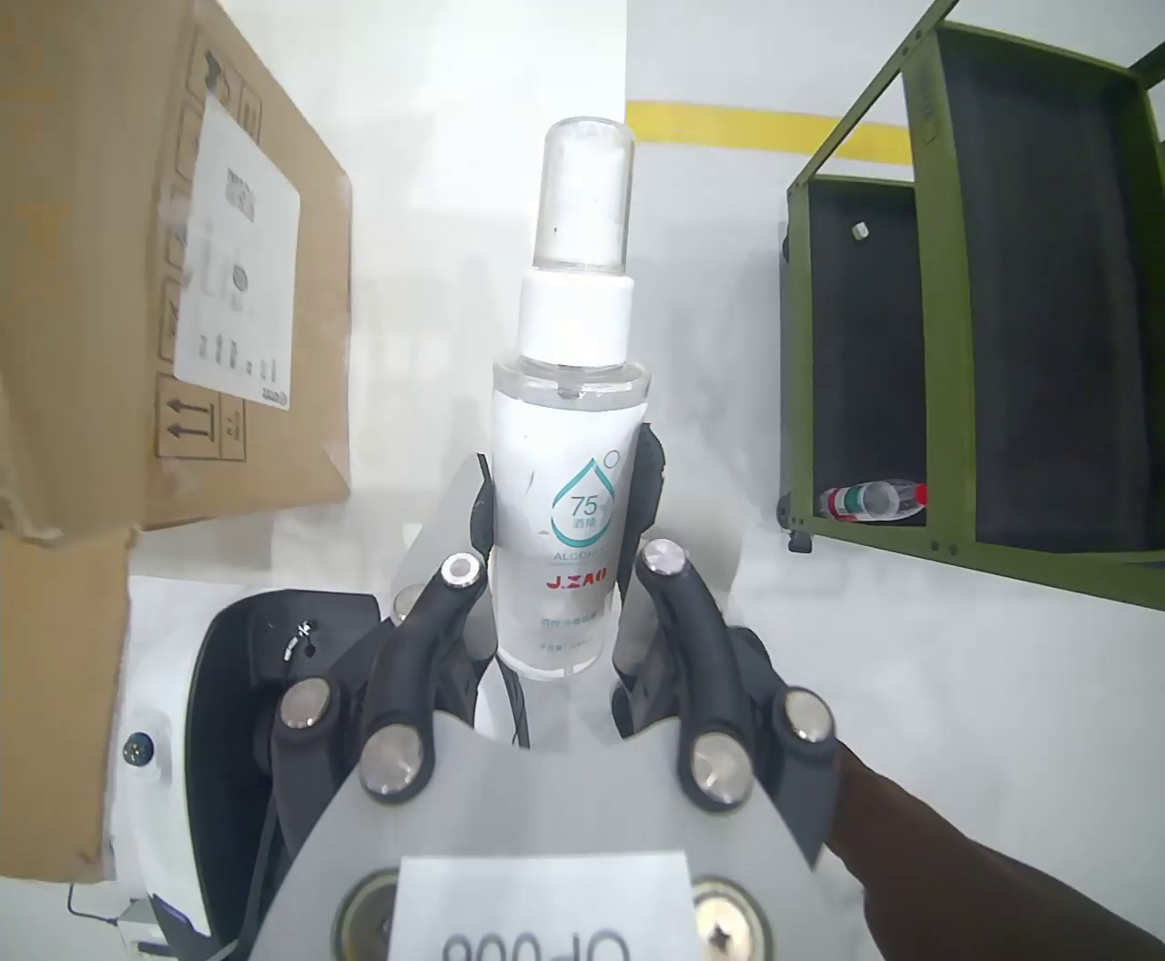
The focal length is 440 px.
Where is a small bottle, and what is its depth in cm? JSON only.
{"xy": [568, 399], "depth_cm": 9.7}
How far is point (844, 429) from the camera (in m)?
0.789
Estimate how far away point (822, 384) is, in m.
0.788
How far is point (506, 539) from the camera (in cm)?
11.6
